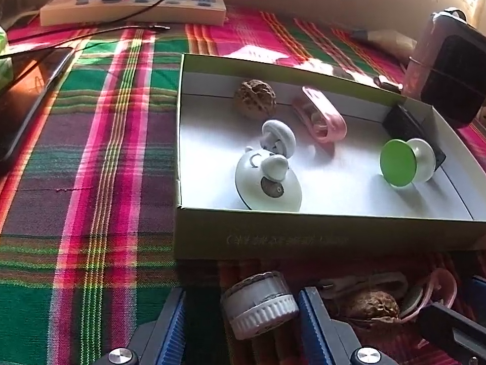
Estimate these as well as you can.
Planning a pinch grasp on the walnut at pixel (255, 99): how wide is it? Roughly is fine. That'd be about 3 cm.
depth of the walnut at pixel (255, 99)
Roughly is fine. 20 cm or so.
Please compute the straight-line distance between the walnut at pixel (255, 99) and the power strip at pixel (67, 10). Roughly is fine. Around 31 cm, point to point.
